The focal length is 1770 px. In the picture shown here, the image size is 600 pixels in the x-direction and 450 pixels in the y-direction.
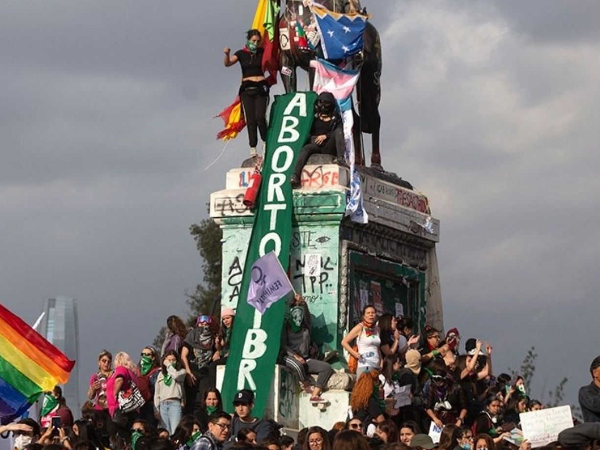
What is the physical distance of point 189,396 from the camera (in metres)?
23.1

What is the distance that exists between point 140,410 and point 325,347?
3300 millimetres

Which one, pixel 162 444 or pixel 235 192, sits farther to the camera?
pixel 235 192

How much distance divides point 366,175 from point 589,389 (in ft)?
36.6

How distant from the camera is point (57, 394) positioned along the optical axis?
70.8 feet

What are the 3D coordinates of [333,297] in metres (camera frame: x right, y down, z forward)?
(0.47, 1.02, 24.73)

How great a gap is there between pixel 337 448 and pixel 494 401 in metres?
9.07

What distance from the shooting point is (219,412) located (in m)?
16.2

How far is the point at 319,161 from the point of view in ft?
82.4

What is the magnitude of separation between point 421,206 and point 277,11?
3904 millimetres

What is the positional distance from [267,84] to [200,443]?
38.4 ft

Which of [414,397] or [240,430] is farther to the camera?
[414,397]

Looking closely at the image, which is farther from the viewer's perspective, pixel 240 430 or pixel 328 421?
pixel 328 421

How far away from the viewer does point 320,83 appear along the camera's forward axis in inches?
1021

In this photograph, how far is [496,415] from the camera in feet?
73.5

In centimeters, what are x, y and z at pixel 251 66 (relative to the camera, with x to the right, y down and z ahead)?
(-71, -231, 2589)

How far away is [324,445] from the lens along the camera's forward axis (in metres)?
16.3

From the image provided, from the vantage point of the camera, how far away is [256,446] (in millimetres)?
13709

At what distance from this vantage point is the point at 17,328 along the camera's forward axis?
755 inches

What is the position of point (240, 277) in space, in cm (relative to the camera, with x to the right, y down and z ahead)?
(-84, 74, 2510)

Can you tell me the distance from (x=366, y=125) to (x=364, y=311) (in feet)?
17.4
